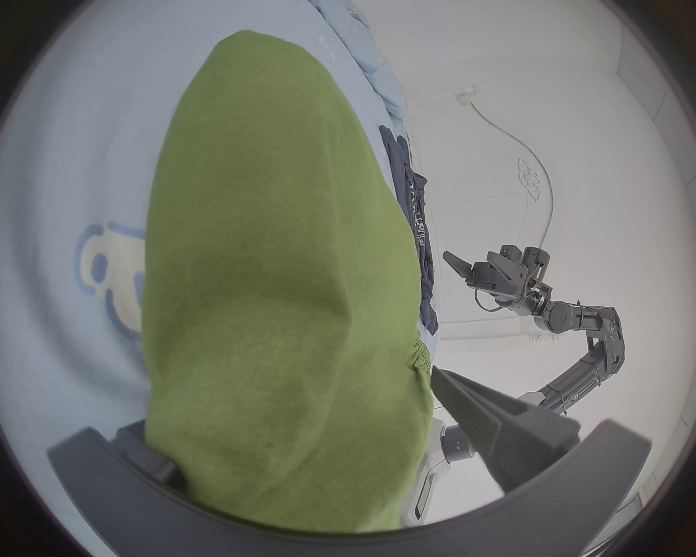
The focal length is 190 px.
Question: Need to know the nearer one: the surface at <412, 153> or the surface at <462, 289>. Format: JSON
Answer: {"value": "surface at <462, 289>"}

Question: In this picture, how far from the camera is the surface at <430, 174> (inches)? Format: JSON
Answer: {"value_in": 32.4}

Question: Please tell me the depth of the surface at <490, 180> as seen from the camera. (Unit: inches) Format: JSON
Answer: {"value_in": 26.5}

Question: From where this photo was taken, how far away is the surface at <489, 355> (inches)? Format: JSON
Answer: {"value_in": 24.9}

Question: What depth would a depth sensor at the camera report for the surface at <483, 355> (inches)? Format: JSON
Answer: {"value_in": 25.4}

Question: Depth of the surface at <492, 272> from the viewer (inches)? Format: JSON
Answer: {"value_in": 10.1}

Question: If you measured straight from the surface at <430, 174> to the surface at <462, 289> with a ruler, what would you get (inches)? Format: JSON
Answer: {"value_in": 22.9}

